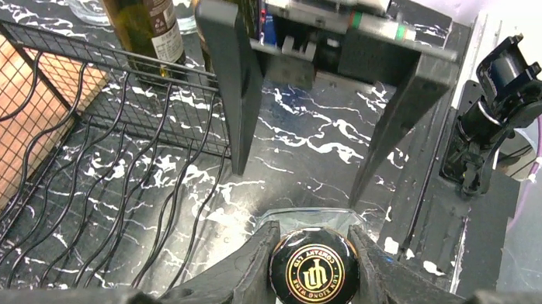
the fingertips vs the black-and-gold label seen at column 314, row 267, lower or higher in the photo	higher
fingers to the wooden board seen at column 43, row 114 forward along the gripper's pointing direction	23.9 cm
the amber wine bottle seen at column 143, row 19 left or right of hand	left
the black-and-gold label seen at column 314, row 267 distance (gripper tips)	4.3 cm
